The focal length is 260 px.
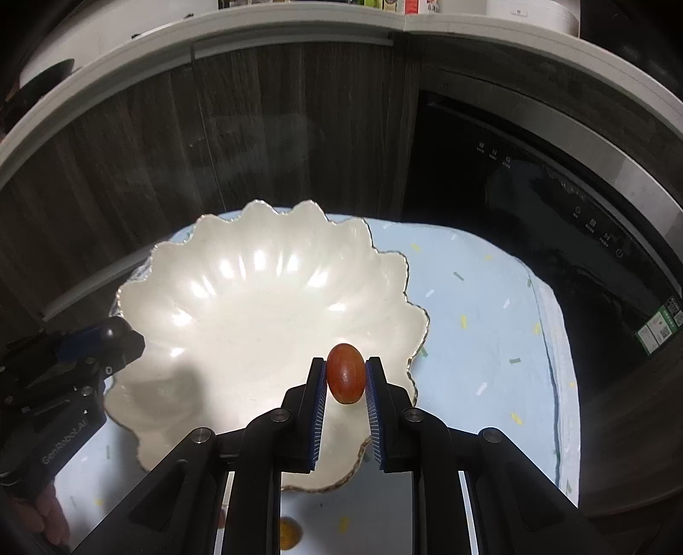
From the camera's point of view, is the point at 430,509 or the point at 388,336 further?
the point at 388,336

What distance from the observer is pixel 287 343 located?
239mm

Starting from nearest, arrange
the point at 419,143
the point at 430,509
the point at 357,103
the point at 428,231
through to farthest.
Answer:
1. the point at 430,509
2. the point at 428,231
3. the point at 357,103
4. the point at 419,143

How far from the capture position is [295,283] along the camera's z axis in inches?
10.98

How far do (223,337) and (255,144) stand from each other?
1.125ft

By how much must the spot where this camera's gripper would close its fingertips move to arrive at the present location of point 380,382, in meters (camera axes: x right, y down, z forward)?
(0.013, -0.002, -0.030)

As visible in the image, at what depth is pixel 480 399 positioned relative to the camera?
203mm

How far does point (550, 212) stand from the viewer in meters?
0.279

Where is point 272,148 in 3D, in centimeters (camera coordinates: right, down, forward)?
(-12.9, -26.4, 41.3)

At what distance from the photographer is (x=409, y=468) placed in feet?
0.215

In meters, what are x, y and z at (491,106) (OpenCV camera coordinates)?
(0.225, -0.287, 0.279)

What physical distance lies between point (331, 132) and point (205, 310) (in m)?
0.396

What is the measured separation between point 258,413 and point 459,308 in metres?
0.225

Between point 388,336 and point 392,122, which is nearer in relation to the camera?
point 388,336

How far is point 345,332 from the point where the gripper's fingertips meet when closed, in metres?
0.116

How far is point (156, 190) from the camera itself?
1.156 ft

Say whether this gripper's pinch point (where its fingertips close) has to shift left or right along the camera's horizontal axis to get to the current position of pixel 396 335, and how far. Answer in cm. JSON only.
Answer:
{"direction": "right", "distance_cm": 4.0}

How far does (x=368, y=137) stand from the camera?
47.9 centimetres

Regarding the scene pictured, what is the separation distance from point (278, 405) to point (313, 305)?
4.20 inches

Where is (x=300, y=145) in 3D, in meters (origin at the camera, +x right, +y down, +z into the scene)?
(-0.081, -0.279, 0.434)

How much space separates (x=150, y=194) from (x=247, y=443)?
1.569ft

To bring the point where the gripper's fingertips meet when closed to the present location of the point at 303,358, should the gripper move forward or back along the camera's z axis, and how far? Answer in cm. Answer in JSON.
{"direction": "forward", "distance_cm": 10.1}

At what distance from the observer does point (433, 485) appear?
4.9 cm

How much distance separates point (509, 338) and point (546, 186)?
0.228 meters

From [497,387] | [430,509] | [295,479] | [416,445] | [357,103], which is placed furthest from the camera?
[357,103]

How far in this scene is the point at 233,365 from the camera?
223 mm

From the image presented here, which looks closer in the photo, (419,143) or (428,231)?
(428,231)
